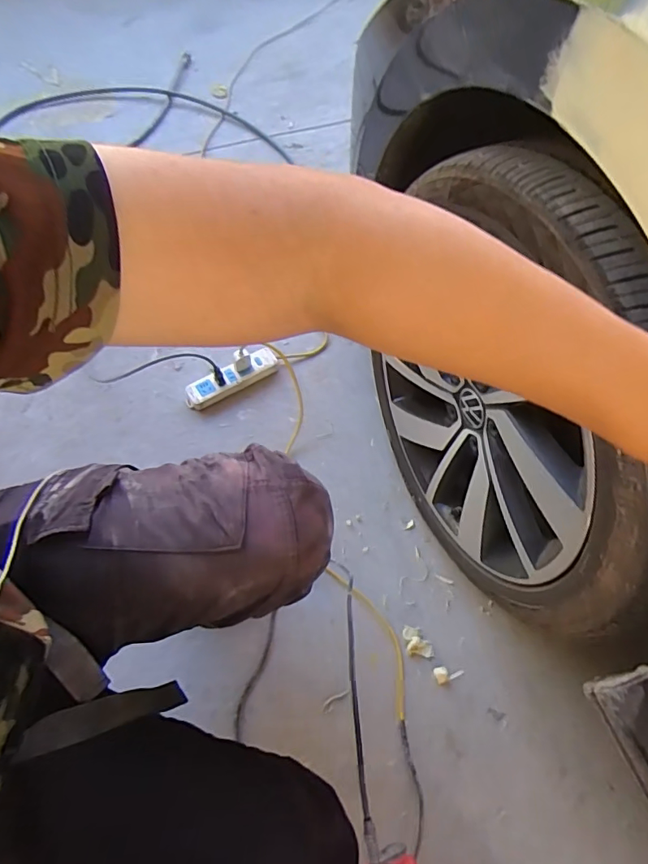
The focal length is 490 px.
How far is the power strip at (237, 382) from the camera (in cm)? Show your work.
Endpoints: (185, 399), (274, 352)
True span: about 20.9 cm
Span in pixels = sqrt((274 - 185)^2 + (399 - 352)^2) = 101 px
Distance = focal length * true span / span in pixels = 490 * 20.9 / 101 = 101.4 cm
